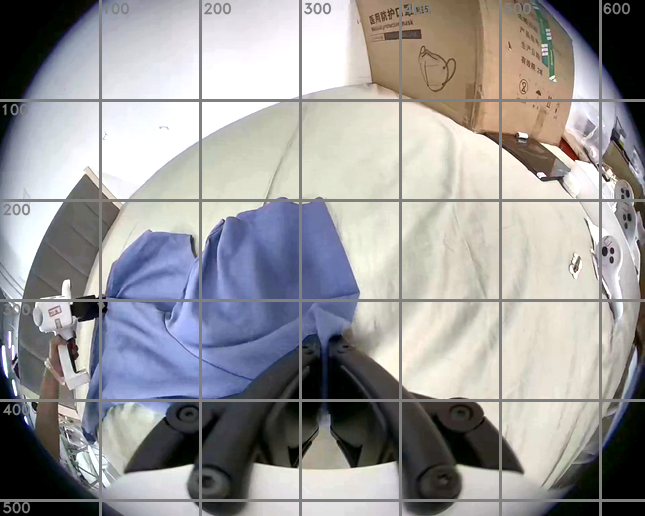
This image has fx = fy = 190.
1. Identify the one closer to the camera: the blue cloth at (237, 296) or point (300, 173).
the blue cloth at (237, 296)
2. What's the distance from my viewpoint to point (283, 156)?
approximately 28.6 cm
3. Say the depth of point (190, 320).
approximately 14.2 cm
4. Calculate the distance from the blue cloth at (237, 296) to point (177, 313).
approximately 8.4 cm
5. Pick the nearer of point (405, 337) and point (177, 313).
point (405, 337)
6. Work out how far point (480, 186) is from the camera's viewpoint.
approximately 17.1 cm
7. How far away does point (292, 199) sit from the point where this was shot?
approximately 21.9 cm
